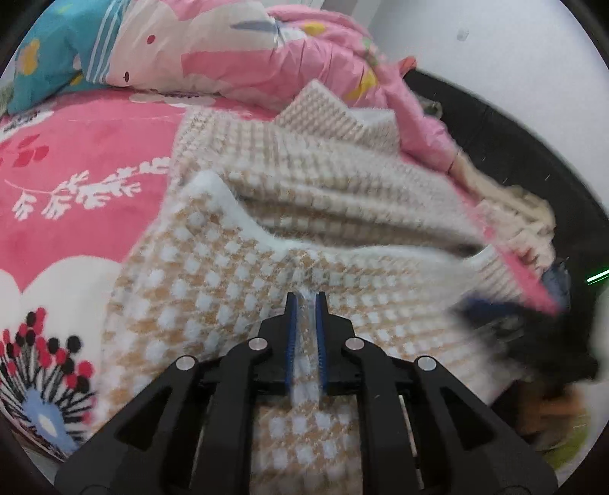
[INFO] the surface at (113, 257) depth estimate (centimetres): 11.2
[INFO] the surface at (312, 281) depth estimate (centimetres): 14.5
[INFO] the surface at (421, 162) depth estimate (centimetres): 58.5
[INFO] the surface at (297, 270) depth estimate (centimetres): 14.2
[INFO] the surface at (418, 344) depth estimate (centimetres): 14.0
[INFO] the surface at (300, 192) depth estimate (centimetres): 17.0
